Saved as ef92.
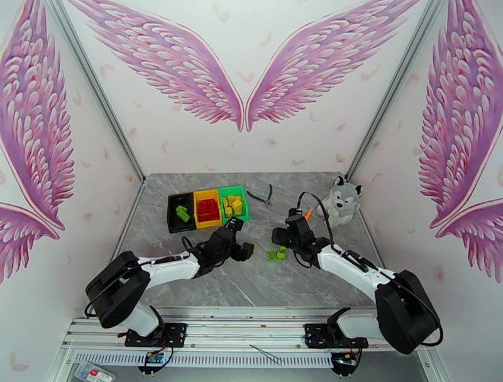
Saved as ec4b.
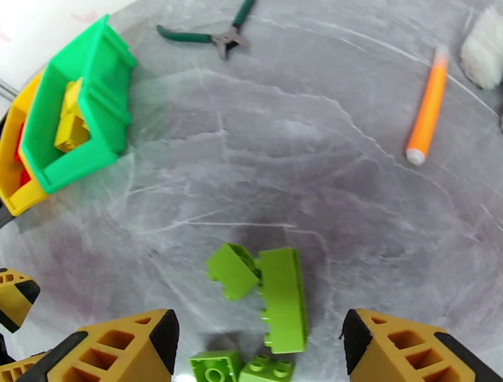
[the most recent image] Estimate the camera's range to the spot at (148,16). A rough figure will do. 305 mm.
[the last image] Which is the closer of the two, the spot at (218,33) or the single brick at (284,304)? The single brick at (284,304).
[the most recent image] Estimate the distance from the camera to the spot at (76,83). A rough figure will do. 213 mm.
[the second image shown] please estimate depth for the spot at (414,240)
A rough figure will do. 157 mm.
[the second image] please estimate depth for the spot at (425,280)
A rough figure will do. 148 mm.
